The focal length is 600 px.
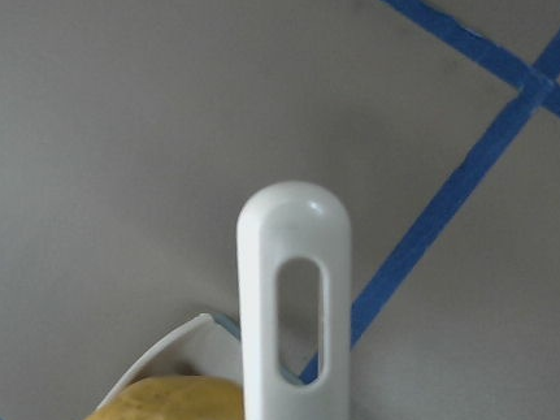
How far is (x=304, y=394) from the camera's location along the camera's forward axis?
0.136m

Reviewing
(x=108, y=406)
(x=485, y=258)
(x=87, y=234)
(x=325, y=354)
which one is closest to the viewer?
(x=325, y=354)

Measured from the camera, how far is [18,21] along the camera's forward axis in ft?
0.868

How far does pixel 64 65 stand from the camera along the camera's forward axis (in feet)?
0.853

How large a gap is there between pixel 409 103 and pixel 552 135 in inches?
2.09

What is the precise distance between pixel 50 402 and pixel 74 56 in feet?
0.487

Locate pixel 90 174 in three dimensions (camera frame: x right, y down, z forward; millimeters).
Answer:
(-81, -15, 254)

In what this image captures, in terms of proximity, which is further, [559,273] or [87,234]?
[87,234]

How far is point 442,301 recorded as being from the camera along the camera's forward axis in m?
0.230

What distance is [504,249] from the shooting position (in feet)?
0.750

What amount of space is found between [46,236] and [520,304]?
0.193 m

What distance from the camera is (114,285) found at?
24.9cm

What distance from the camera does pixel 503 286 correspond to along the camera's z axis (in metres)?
0.228

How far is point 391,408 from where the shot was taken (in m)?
0.229

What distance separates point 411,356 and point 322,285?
0.350ft

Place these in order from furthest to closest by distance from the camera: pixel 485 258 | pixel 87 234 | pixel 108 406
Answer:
pixel 87 234, pixel 485 258, pixel 108 406

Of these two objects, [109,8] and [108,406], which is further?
[109,8]

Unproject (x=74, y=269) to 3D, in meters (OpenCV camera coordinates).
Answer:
(-0.087, 0.025, 0.252)

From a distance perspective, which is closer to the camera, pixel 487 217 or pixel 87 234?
pixel 487 217

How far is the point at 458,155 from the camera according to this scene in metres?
0.234

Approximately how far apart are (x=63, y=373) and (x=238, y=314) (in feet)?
0.266

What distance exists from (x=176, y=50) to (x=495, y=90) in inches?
5.00

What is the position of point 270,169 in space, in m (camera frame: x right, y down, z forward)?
(-0.004, -0.016, 0.244)
